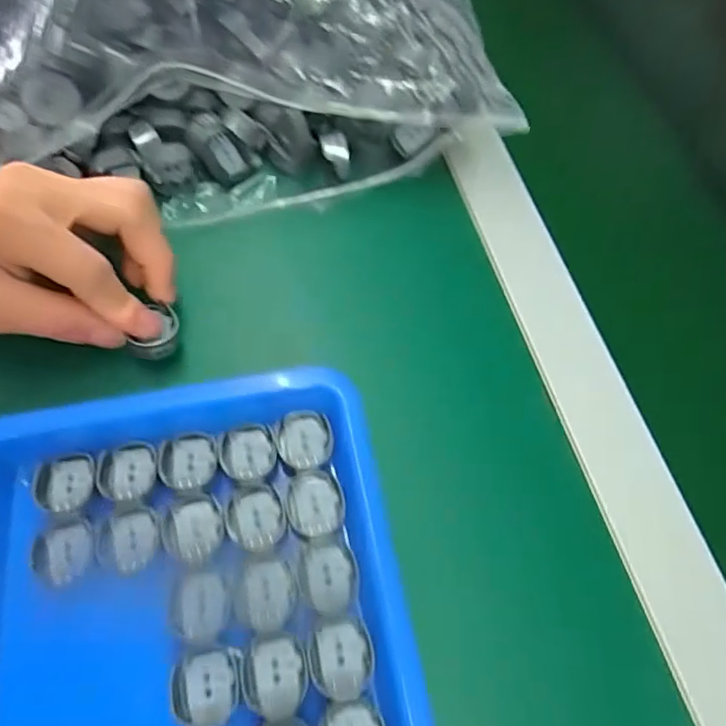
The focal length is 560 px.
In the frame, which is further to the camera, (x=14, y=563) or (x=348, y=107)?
(x=348, y=107)

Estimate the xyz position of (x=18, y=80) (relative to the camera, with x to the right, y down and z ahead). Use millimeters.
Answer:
(-184, -151, 298)

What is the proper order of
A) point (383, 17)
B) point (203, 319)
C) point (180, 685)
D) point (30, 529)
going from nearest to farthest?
point (180, 685) < point (30, 529) < point (383, 17) < point (203, 319)

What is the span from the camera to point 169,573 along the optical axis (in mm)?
231

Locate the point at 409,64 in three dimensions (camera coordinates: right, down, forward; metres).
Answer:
(0.026, -0.166, 0.310)

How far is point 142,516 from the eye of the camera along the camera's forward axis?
239 millimetres

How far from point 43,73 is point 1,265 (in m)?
0.131

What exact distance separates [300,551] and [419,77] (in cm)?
25.5

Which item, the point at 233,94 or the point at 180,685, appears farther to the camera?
the point at 233,94

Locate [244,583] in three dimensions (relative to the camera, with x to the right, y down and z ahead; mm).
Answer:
(-49, 91, 230)

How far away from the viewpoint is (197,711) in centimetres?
20.9

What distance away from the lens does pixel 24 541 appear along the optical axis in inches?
9.19

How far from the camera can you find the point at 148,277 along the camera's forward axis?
0.270 m

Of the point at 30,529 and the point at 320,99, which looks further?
the point at 320,99

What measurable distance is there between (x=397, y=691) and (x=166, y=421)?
0.146 metres

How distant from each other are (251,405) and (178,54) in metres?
0.201

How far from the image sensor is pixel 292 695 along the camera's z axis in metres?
0.212

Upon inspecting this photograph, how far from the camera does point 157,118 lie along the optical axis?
330mm

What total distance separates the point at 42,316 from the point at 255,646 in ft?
0.558

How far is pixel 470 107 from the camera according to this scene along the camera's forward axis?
31.5 centimetres

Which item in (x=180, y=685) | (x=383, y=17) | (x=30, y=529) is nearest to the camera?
(x=180, y=685)

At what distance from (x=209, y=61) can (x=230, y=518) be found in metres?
0.243

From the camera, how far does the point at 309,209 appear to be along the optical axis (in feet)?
1.061
